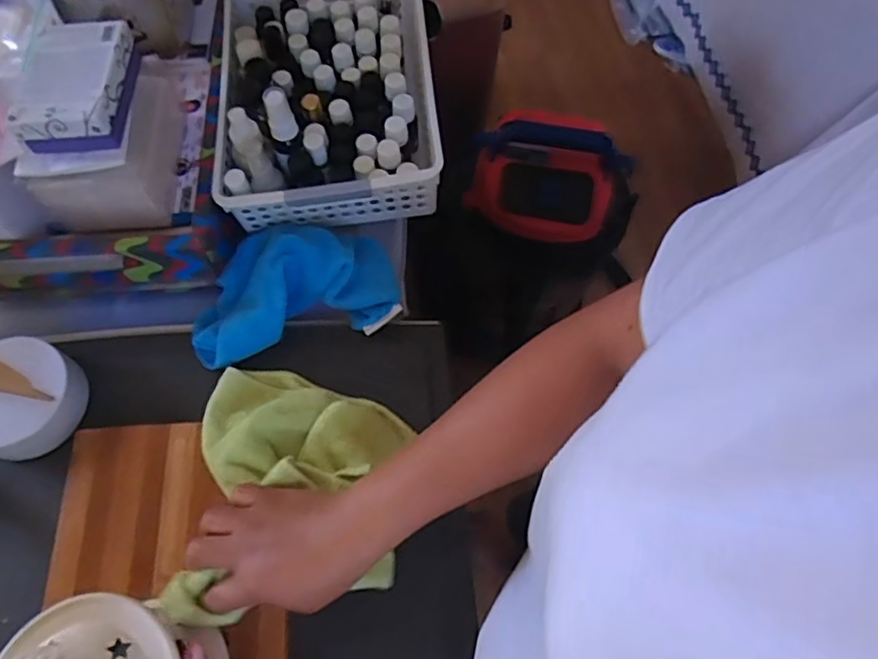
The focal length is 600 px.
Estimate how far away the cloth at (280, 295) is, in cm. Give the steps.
Edges: (192, 331), (400, 282)
Physical size ~ 19.7 cm
Size in pixels = sqrt((400 - 192)**2 + (331 - 282)**2) = 214 px
Distance = focal length * physical size / size in pixels = 600 * 19.7 / 214 = 55.2 cm
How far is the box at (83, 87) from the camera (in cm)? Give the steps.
Edges: (74, 23), (74, 153)
Physical size ~ 10.6 cm
Size in pixels = 153 - 23 = 130 px
Distance = focal length * physical size / size in pixels = 600 * 10.6 / 130 = 48.9 cm
